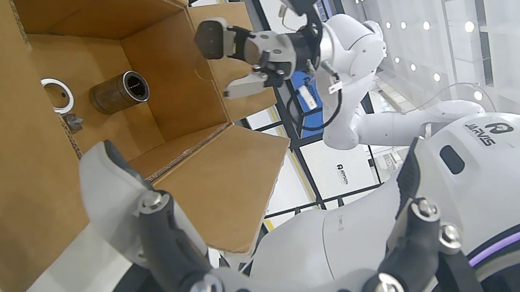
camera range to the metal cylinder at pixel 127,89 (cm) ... 36
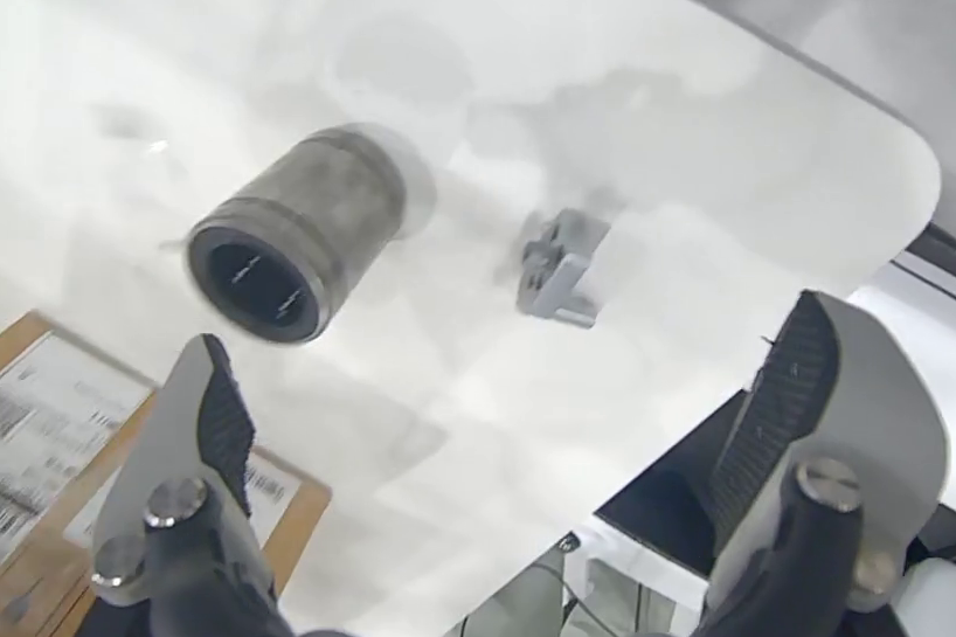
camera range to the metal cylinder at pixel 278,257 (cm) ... 17
